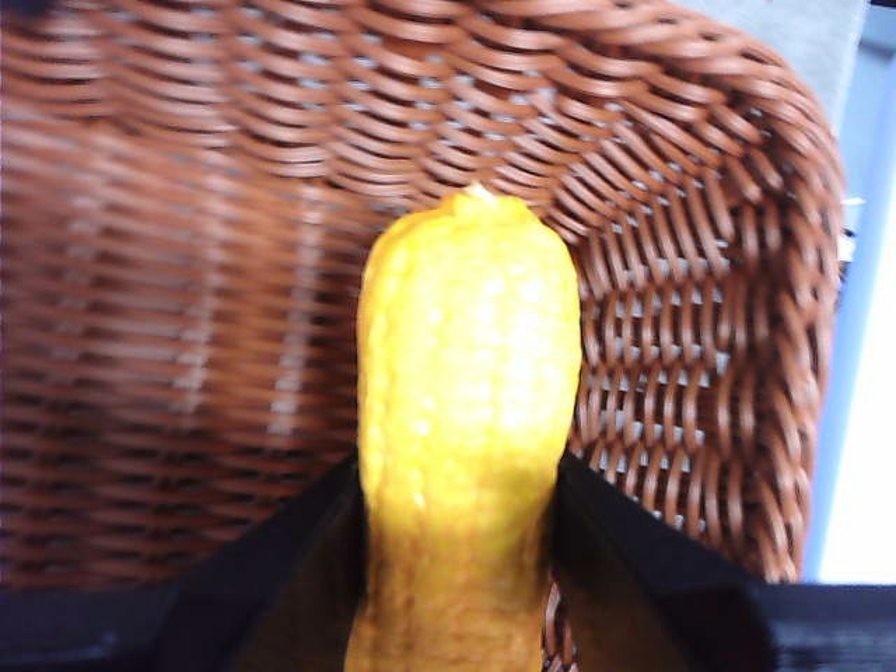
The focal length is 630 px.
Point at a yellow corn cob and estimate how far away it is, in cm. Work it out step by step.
Position in the image: (471, 350)
Opposite edges: (360, 426), (566, 433)
Span in the image = sqrt((566 - 360)^2 + (433 - 426)^2) = 206 px
Physical span ≈ 3.6 cm
Distance = focal length * physical span / span in the image = 630 * 3.6 / 206 = 11.0 cm
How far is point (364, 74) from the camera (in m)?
0.153
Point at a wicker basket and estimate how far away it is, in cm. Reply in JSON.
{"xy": [213, 154], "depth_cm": 17.1}
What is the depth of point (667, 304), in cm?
18.4
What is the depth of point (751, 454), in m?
0.160
